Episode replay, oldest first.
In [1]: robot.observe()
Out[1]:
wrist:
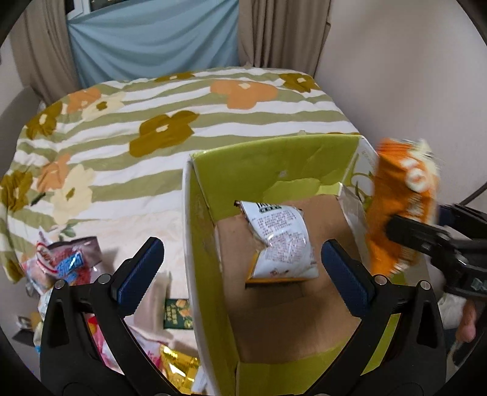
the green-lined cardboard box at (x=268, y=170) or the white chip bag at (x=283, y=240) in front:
white chip bag
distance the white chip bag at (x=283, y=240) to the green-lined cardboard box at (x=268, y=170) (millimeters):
96
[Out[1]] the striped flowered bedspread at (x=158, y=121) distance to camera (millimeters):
687
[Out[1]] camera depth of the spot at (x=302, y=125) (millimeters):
728
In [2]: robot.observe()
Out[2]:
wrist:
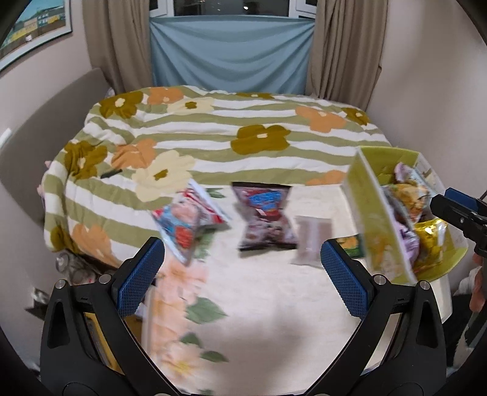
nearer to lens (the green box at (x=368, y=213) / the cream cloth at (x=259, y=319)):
cream cloth
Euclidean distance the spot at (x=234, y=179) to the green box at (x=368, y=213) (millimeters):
499
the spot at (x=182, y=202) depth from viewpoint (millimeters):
317
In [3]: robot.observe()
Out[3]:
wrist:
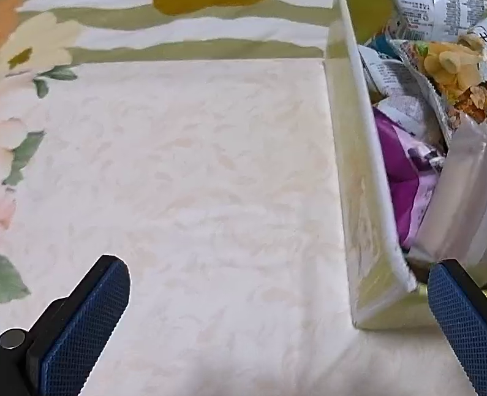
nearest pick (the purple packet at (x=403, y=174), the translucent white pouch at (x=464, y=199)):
translucent white pouch
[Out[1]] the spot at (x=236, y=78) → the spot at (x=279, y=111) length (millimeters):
339
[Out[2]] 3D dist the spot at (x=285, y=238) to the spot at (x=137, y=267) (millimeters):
293
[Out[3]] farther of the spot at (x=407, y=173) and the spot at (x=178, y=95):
spot at (x=178, y=95)
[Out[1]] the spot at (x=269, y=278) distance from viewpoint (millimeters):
215
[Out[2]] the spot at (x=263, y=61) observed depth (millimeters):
1156
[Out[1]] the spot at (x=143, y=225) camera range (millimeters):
296
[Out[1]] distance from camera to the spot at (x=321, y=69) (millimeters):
1012
